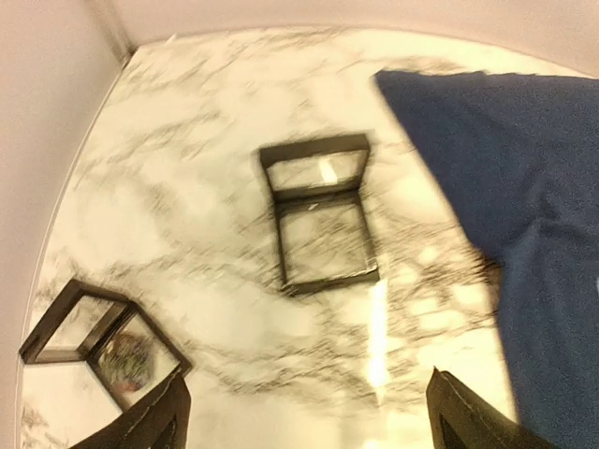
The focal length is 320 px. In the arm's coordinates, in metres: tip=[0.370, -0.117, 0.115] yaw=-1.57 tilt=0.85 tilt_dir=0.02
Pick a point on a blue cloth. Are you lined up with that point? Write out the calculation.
Blue cloth: at (508, 142)
Going straight down, the gripper lands at: (314, 378)
Offset right in the picture ≈ 0.194 m
Offset up in the picture ≈ 0.189 m
Picture right, in the arm's axes = (cos(yaw), sin(yaw)) = (cos(-1.57), sin(-1.57)) = (0.001, -1.000)
Picture up, in the arm's axes = (-sin(yaw), cos(yaw)) = (1.000, 0.001)
Move = offset right · picture right + offset up · picture up = 0.194 · (0.001, -1.000) + 0.189 · (1.000, 0.001) = (0.189, -0.194) m
Target = tip + move = (0.370, -0.117) + (0.189, -0.194) = (0.559, -0.311) m
Distance to move = √(0.189² + (-0.194)²) = 0.271 m
Lined up (within 0.02 m)? 0.271 ≥ 0.02, so no
